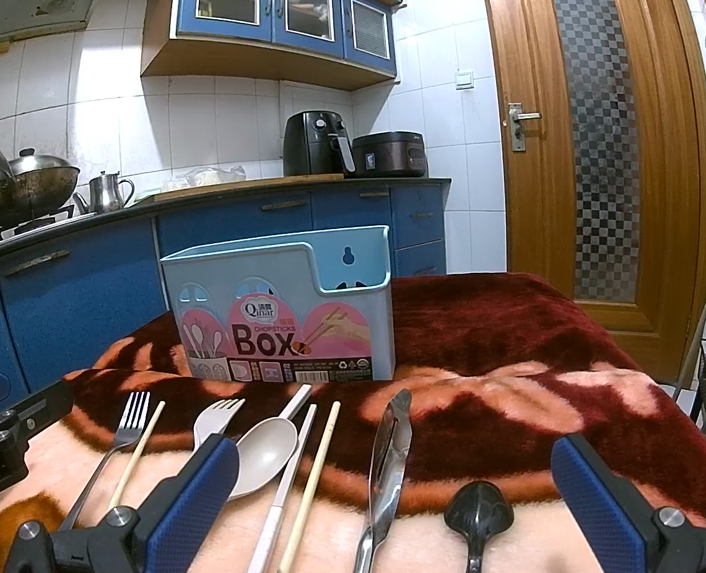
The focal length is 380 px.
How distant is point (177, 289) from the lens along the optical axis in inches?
11.80

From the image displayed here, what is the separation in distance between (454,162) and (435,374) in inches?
57.24

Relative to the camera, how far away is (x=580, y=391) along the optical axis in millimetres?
215

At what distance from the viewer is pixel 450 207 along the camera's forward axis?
1637 millimetres

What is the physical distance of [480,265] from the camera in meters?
1.611

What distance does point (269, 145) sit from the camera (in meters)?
1.526

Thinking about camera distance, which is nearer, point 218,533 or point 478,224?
point 218,533

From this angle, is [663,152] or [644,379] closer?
[644,379]

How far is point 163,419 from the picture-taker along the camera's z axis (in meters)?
0.246

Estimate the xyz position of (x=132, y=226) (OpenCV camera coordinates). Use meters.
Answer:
(-0.478, -0.141, 0.716)

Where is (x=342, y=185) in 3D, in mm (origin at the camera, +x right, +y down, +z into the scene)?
(-36, -317, 1170)

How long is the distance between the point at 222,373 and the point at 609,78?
1455mm

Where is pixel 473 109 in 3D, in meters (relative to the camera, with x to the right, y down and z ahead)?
(0.490, -0.769, 1.444)

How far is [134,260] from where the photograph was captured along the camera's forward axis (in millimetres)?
728

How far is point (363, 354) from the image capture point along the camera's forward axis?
282 millimetres

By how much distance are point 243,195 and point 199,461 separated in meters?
0.908

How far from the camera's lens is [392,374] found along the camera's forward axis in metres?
0.299

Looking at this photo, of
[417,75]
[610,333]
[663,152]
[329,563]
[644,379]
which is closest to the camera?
[329,563]

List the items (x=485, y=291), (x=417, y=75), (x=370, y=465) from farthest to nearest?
(x=417, y=75), (x=485, y=291), (x=370, y=465)

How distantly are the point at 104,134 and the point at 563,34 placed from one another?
1.621 m

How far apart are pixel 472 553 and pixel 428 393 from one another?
0.444 ft

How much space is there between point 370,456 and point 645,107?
144.5 cm
